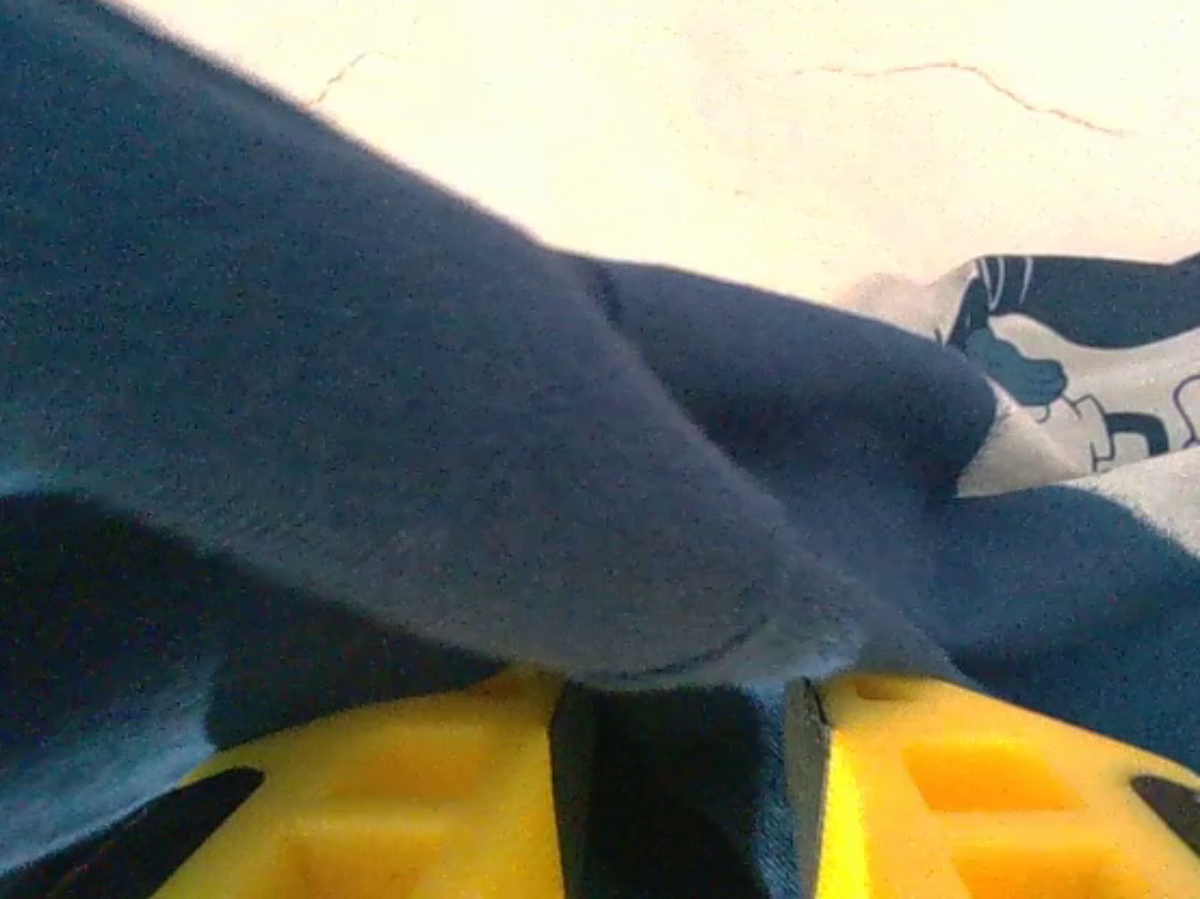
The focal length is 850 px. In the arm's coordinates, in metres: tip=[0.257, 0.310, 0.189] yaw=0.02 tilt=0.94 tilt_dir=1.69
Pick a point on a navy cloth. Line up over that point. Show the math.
Navy cloth: pixel (679, 520)
Going straight down, the gripper lands at: (690, 683)
Error right in the image: about 0.005 m
Error up in the image: about 0.006 m
Image right, in the arm's axes = (cos(yaw), sin(yaw)) = (cos(0.02), sin(0.02)) = (1.000, 0.020)
Image up, in the arm's axes = (-sin(yaw), cos(yaw)) = (-0.020, 1.000)
Move = error right * image right + error up * image up = 0.005 * (1.000, 0.020) + 0.006 * (-0.020, 1.000) = (0.005, 0.006) m
New position = tip + move = (0.257, 0.310) + (0.005, 0.006) = (0.262, 0.316) m
Length of the move = sqrt(0.005^2 + 0.006^2) = 0.008 m
Already lined up (within 0.02 m)? 0.008 < 0.02, so yes
